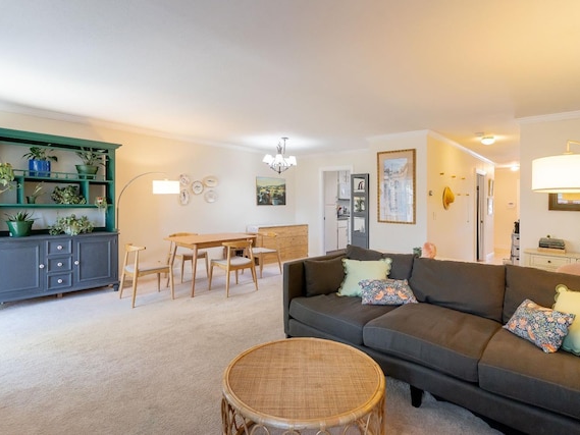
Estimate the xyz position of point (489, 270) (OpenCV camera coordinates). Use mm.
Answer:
(1530, 406, 2426)

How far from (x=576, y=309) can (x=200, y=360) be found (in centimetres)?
259

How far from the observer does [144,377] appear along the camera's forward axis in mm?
2345

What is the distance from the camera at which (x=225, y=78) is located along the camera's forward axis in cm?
301

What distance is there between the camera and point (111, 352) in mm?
2718

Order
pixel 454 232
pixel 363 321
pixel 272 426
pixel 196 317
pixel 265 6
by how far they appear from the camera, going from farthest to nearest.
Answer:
pixel 454 232, pixel 196 317, pixel 363 321, pixel 265 6, pixel 272 426

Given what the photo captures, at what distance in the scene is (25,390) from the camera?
2.18 m

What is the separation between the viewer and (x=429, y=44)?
2314 millimetres

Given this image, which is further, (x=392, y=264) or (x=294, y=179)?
(x=294, y=179)

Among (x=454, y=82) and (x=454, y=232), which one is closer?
(x=454, y=82)

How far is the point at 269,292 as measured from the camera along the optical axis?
4542mm

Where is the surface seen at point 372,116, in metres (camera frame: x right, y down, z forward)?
(1.11, -1.35, 4.25)

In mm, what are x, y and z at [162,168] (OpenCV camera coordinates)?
(-2168, -833, 5457)

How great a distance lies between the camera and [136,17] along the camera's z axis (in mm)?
2042

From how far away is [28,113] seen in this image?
4163mm

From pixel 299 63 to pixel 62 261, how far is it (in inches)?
149

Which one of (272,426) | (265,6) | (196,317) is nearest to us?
(272,426)

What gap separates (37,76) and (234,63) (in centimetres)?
198

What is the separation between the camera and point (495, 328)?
2105 millimetres

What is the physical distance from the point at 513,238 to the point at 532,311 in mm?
4378

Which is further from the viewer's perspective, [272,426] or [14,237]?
[14,237]

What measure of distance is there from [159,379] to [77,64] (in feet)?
8.78

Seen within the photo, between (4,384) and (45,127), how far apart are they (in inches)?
135
